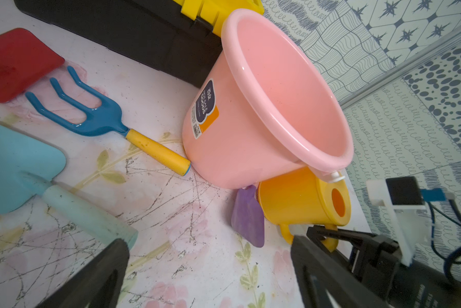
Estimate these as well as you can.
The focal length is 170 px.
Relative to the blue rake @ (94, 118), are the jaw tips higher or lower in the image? In the image, the jaw tips appear lower than the blue rake @ (94, 118).
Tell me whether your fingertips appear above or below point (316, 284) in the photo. The fingertips appear above point (316, 284) in the photo.
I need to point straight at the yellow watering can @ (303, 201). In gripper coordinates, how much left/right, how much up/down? The gripper should go 14.5 cm right and 10.3 cm down.
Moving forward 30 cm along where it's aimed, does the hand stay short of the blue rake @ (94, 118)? No
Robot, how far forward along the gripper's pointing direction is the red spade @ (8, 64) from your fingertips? 17.0 cm along the approach axis.
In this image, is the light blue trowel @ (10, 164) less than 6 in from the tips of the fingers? No
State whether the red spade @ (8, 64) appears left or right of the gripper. Left.
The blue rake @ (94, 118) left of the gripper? Yes
